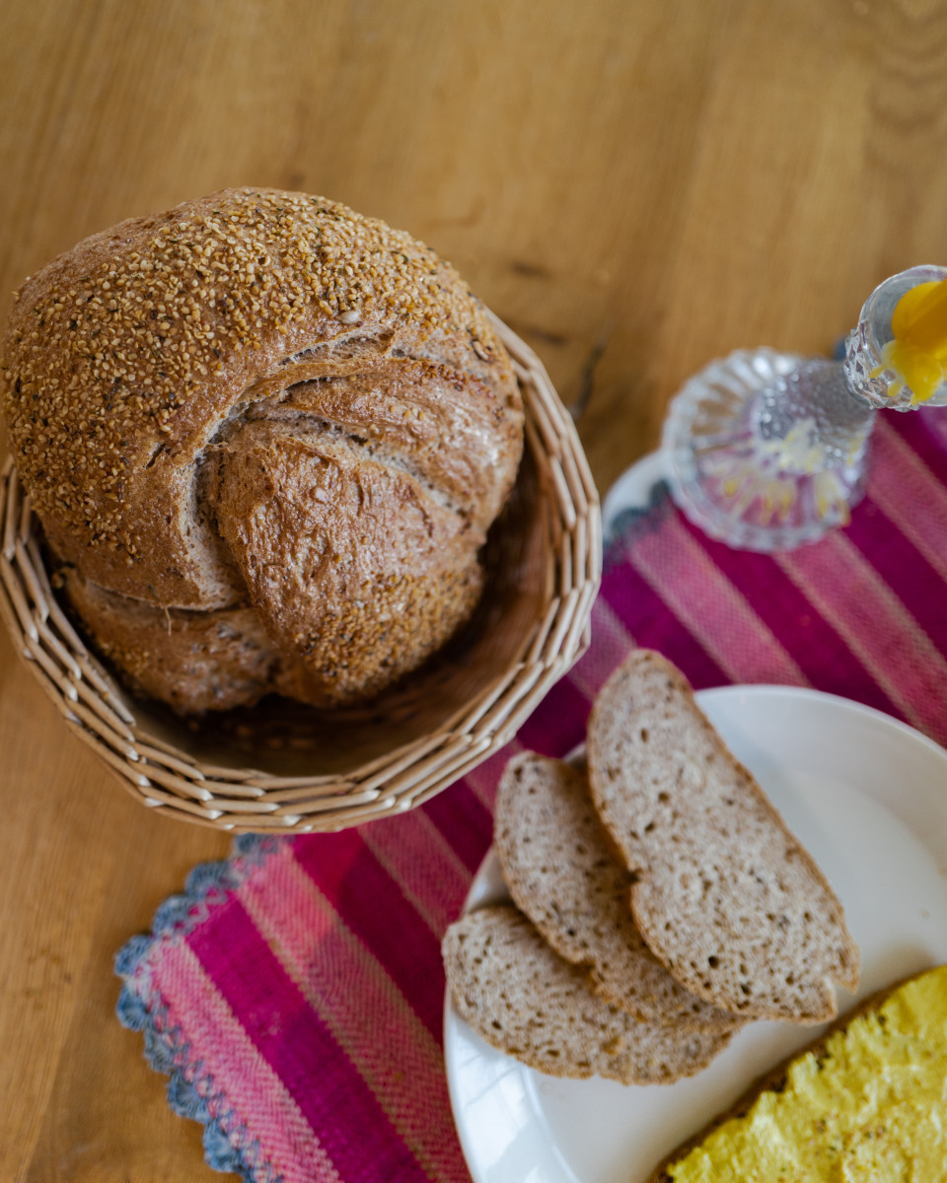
1. Order the spot at <178, 334> and the spot at <621, 630> by distance to the camera: which is closest?
the spot at <178, 334>
2. Order the spot at <713, 278> and the spot at <169, 768> by distance to the camera: which is closest?
the spot at <169, 768>
3. is the camera less than 60 centimetres away from the slice of bread at <709, 856>
Yes or no?
yes
4. how far apart the slice of bread at <709, 856> and the fluted glass base at <767, 449>
14.9 centimetres
5. Tell me the distance from the viewpoint to the fluted glass base.
47.6 centimetres
6. Judging from the image, how far is the spot at <621, 630> from the spot at <178, 334>?
20.2 centimetres
